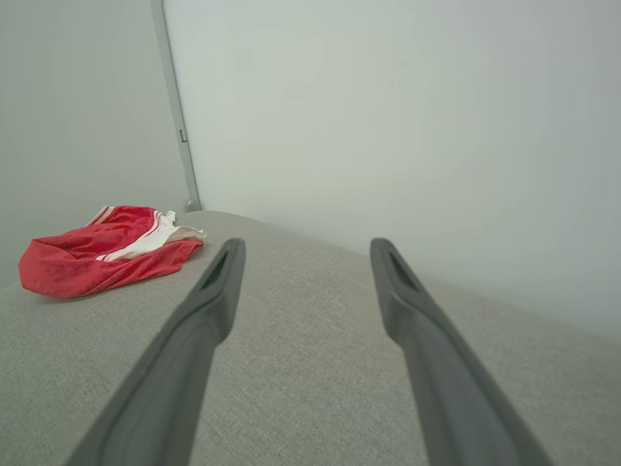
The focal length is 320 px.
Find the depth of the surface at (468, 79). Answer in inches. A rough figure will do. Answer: Estimated at 19 inches.
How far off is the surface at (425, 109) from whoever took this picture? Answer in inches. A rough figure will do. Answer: 21 inches or so.
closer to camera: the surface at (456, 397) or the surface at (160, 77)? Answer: Looks like the surface at (456, 397).
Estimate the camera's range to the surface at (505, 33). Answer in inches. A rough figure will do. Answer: Estimated at 17 inches.
